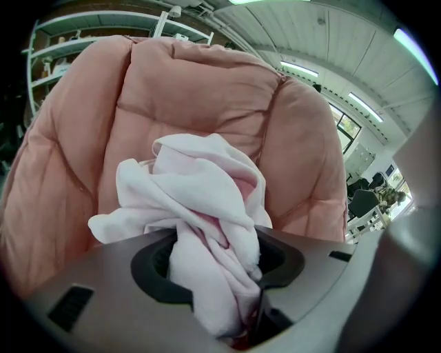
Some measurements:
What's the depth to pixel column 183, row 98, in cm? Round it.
17 cm
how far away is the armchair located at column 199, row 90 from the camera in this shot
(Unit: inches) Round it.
7 in
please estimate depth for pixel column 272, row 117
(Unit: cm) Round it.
21 cm
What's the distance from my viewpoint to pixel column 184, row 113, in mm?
186 mm
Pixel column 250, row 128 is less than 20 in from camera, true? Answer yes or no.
yes
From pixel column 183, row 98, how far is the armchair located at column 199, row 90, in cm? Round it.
4 cm
